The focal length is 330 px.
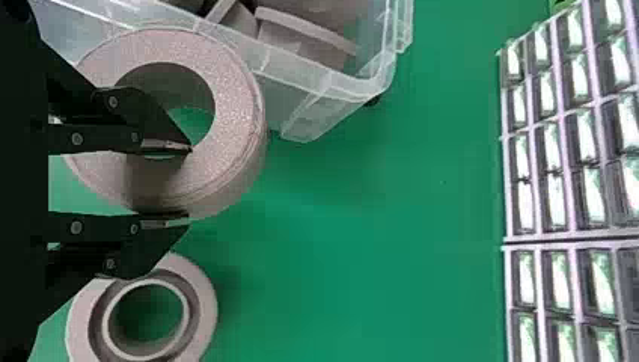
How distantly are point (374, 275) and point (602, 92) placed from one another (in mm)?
357

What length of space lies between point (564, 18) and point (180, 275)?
0.586m

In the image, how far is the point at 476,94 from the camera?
51.7cm

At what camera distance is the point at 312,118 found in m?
0.313

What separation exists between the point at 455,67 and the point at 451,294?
0.343 meters

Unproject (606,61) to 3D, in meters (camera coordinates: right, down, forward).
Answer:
(0.353, -0.152, 0.398)

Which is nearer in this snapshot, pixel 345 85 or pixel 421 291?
pixel 345 85

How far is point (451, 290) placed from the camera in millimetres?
418

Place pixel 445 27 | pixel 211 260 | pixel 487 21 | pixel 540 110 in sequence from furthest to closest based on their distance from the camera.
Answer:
pixel 487 21, pixel 445 27, pixel 540 110, pixel 211 260

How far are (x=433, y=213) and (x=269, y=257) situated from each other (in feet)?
0.746

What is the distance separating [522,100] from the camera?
0.492 m

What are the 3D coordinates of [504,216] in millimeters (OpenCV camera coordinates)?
(273, 49, 483)

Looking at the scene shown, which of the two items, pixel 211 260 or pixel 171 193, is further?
pixel 211 260

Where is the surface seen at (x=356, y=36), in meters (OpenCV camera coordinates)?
(0.036, -0.148, 0.326)

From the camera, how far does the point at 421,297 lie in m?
0.398

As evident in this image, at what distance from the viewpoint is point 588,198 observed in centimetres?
38.0

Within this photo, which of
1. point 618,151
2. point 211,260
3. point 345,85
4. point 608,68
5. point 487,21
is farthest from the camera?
point 487,21

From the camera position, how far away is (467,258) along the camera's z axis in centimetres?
44.0

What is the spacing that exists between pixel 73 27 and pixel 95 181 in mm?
162

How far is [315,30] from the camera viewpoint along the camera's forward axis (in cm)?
26.5

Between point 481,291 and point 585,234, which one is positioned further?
point 481,291

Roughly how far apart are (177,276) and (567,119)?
1.620 ft

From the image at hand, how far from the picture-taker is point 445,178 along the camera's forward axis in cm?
45.2
